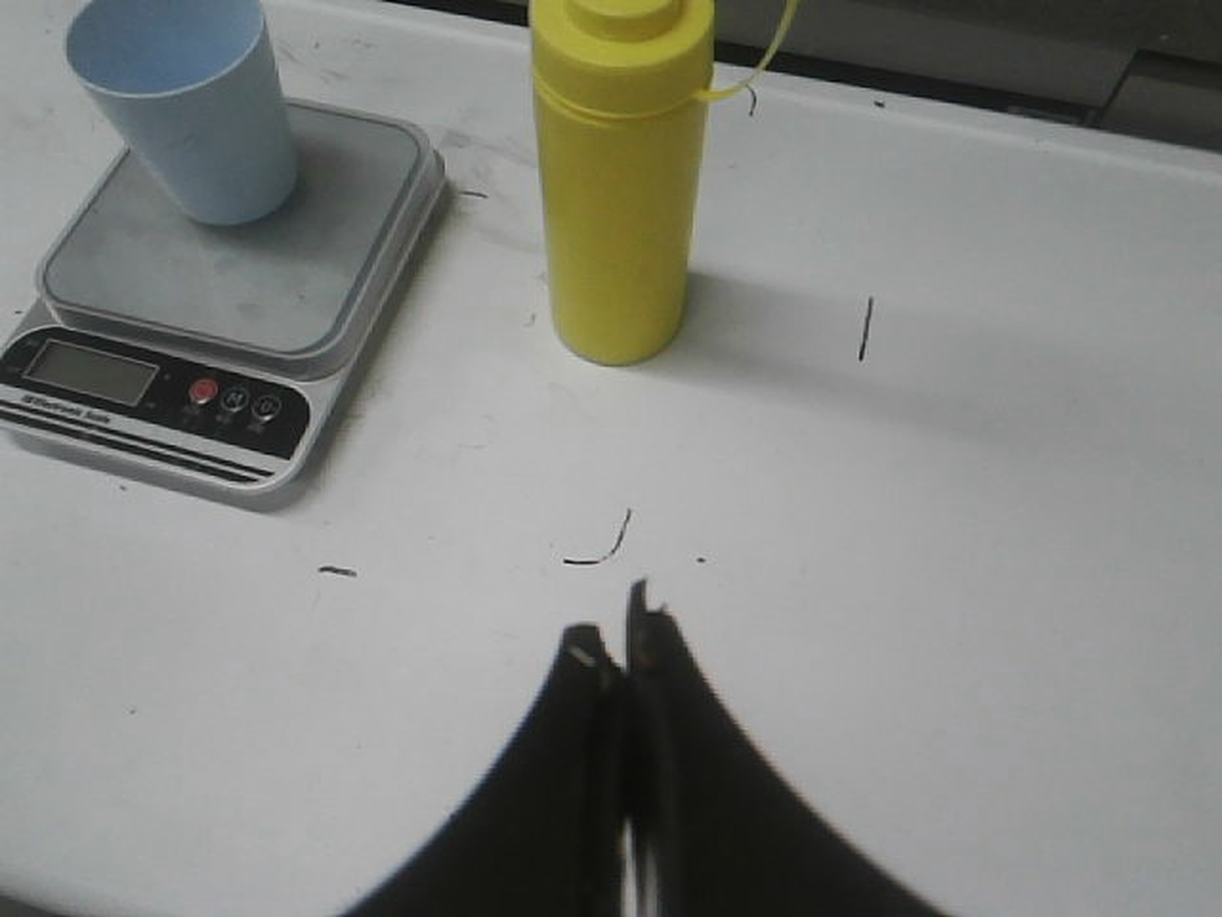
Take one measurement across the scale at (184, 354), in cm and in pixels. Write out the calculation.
Physical span ≈ 14.7 cm
Opposite edges: (73, 221), (366, 351)
Span in the image = √((366 - 73)² + (351 - 221)²) = 321 px
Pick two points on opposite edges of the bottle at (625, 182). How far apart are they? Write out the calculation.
Physical span ≈ 5.8 cm
Opposite edges: (541, 182), (697, 182)
Span in the image = 697 - 541 = 156 px
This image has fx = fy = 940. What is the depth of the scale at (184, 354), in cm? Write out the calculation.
Depth = focal length × physical span / span in the image = 940 × 14.7 / 321 = 43.0 cm
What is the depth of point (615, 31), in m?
0.293
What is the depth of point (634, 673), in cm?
9.8
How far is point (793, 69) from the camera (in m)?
0.543
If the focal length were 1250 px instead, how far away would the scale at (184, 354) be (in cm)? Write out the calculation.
Depth = focal length × physical span / span in the image = 1250 × 14.7 / 321 = 57.2 cm
